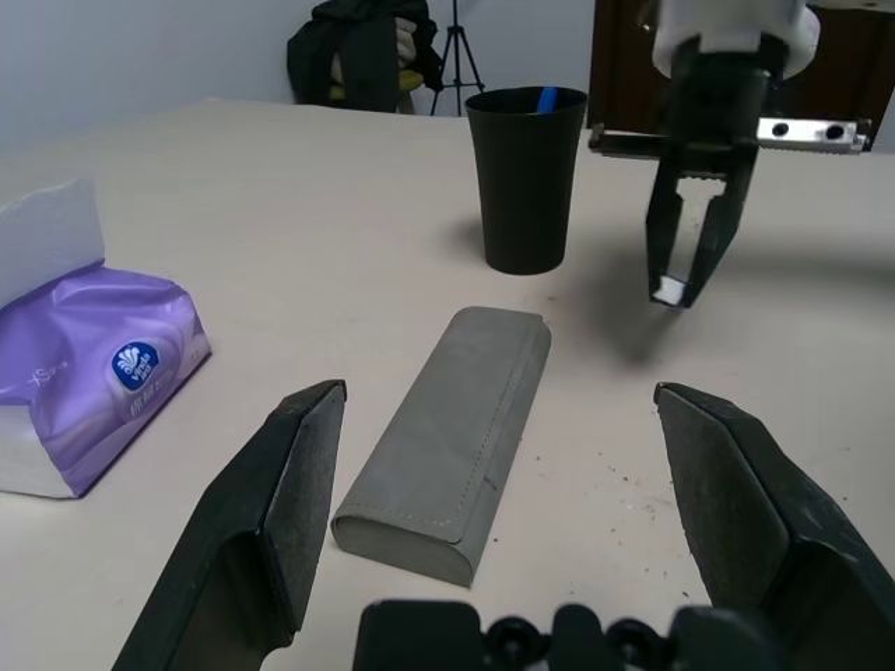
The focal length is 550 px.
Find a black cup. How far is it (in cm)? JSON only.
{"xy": [526, 150], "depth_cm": 33.6}
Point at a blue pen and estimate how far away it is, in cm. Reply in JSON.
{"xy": [548, 97], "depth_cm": 37.6}
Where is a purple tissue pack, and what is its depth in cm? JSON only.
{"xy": [101, 343], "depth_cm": 26.7}
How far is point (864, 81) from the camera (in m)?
1.893
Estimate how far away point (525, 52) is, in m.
2.304
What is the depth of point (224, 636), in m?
0.069
